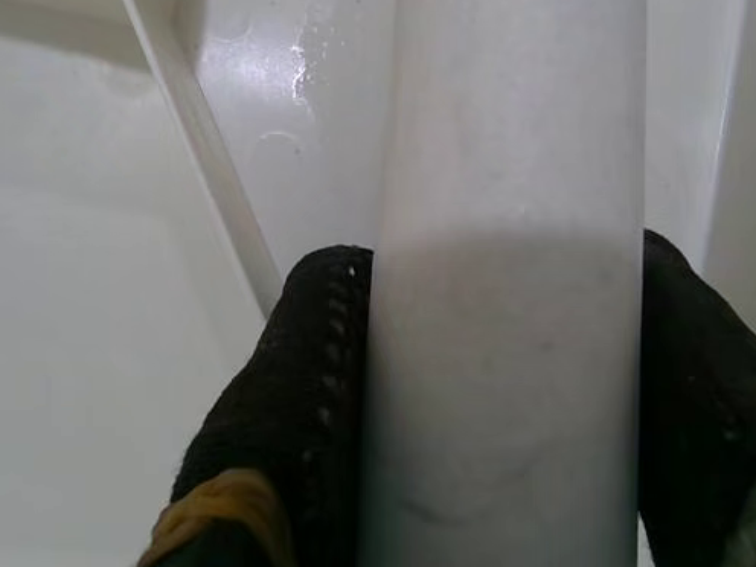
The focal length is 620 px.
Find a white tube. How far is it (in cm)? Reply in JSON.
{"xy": [499, 512], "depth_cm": 6.3}
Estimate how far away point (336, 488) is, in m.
0.061
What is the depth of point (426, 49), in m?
0.077
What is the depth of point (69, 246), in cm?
13.5
